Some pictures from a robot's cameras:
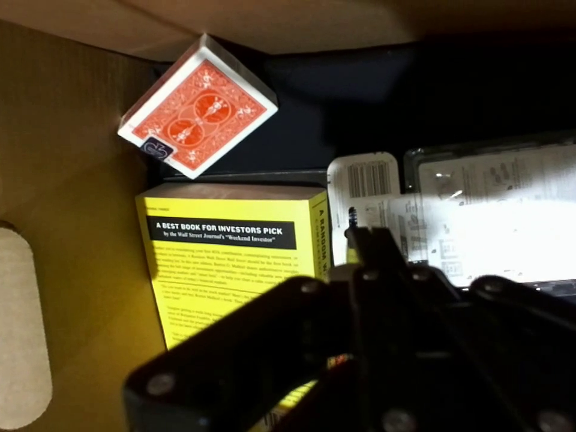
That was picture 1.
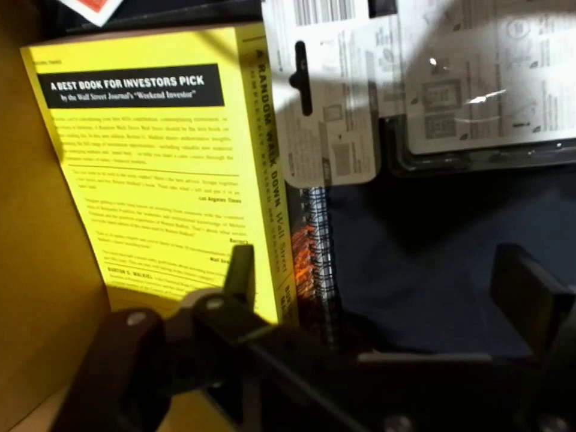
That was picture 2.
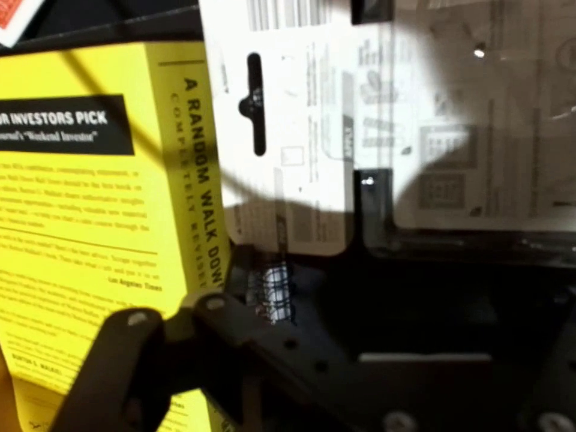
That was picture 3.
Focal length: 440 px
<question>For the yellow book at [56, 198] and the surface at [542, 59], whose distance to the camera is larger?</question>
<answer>The yellow book at [56, 198].</answer>
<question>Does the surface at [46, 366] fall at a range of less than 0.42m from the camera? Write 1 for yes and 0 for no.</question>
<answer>1</answer>
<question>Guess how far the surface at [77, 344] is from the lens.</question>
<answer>It's 0.201m away.</answer>
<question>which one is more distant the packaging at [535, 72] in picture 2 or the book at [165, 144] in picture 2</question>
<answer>The book sits farther back.</answer>
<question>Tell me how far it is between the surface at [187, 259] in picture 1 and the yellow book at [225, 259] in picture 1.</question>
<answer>Around 0.032m, point to point.</answer>
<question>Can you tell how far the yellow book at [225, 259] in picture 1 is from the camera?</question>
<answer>Its depth is about 0.314m.</answer>
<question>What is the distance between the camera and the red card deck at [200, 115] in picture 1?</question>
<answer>0.299m or so.</answer>
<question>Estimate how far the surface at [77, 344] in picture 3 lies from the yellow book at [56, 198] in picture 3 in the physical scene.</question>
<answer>0.072m or so.</answer>
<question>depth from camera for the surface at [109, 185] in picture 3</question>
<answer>0.158m or so.</answer>
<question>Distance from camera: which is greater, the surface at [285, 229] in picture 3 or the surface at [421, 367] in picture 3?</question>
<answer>The surface at [285, 229] in picture 3 is deeper.</answer>
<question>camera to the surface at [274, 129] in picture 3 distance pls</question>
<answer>I'd estimate 0.144m.</answer>
